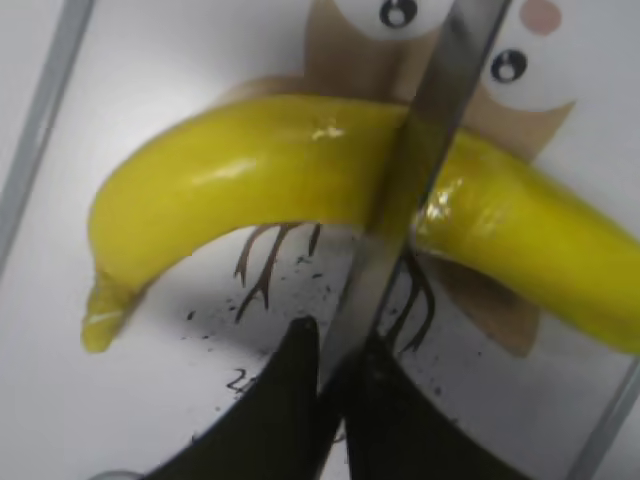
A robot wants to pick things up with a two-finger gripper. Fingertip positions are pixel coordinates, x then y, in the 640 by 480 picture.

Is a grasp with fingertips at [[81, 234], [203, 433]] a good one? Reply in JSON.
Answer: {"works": false, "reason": "slips"}

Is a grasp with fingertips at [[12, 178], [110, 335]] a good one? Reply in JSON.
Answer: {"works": false, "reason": "slips"}

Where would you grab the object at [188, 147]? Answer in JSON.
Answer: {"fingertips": [[152, 99], [248, 261]]}

